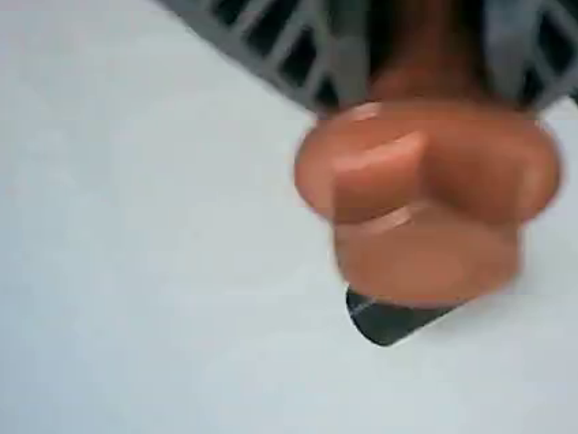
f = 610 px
- More than 20 centimetres between the camera and the spot at pixel (x=123, y=198)? Answer yes or no.
- Yes
- I want to know how far the spot at pixel (x=107, y=66) is from the camera. Give it in centimetres. A rough figure will do. Answer in a sentence.
- The distance between the lens and the spot at pixel (x=107, y=66) is 23 centimetres.
- Depth reading at the spot at pixel (x=127, y=280)? Give it in centimetres. A rough figure will do. Answer in a sentence.
- Seen from the camera, the spot at pixel (x=127, y=280) lies at a depth of 24 centimetres.
- Compute the norm of the vector from the spot at pixel (x=123, y=198) to the spot at pixel (x=179, y=347). Give it in centimetres. A rough figure will do. Answer in a sentence.
- In the real scene, the spot at pixel (x=123, y=198) and the spot at pixel (x=179, y=347) are separated by 6 centimetres, point to point.
- Quick one: depth of the spot at pixel (x=179, y=347)? Give it in centimetres. A rough figure will do. Answer in a sentence.
- The spot at pixel (x=179, y=347) is at a depth of 24 centimetres.
- Give an estimate of the distance between the spot at pixel (x=117, y=210) and the spot at pixel (x=127, y=280). Give it in centimetres. A rough figure will do. Answer in a sentence.
- The distance from the spot at pixel (x=117, y=210) to the spot at pixel (x=127, y=280) is 3 centimetres.
- Camera distance of the spot at pixel (x=117, y=210)? Give it in centimetres. A rough figure will do. Answer in a sentence.
- As far as I can tell, the spot at pixel (x=117, y=210) is 24 centimetres from the camera.
- What depth would a depth sensor at the camera report for the spot at pixel (x=132, y=224)? Give it in centimetres. A rough figure will do. Answer in a sentence.
- Relative to the camera, the spot at pixel (x=132, y=224) sits at a depth of 24 centimetres.
